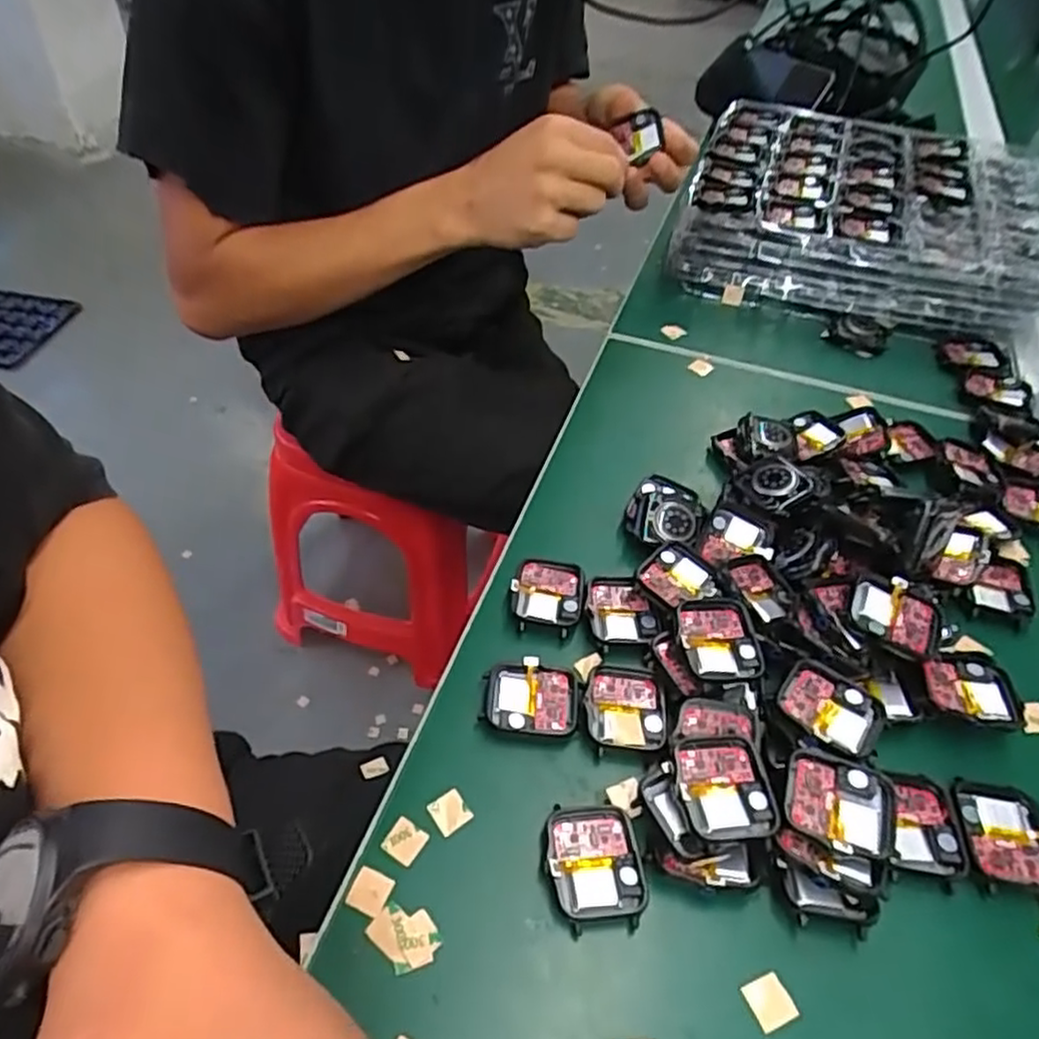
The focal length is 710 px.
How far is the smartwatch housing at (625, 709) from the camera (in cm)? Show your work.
Edge pixels: (625, 668), (625, 750)
Real span ≈ 3.9 cm
Span in pixels = 750 − 668 = 82 px
Depth = focal length × real span / span in pixels = 710 × 3.9 / 82 = 33.8 cm
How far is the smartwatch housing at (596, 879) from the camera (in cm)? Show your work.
Edge pixels: (576, 808), (576, 937)
Real span ≈ 5.4 cm
Span in pixels = 937 − 808 = 129 px
Depth = focal length × real span / span in pixels = 710 × 5.4 / 129 = 29.7 cm
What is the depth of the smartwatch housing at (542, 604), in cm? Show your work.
Edge pixels: (561, 562), (561, 638)
Real span ≈ 4.1 cm
Span in pixels = 638 − 562 = 76 px
Depth = focal length × real span / span in pixels = 710 × 4.1 / 76 = 38.3 cm
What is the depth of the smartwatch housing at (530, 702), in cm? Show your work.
Edge pixels: (484, 697), (577, 697)
Real span ≈ 4.5 cm
Span in pixels = 577 − 484 = 93 px
Depth = focal length × real span / span in pixels = 710 × 4.5 / 93 = 34.4 cm
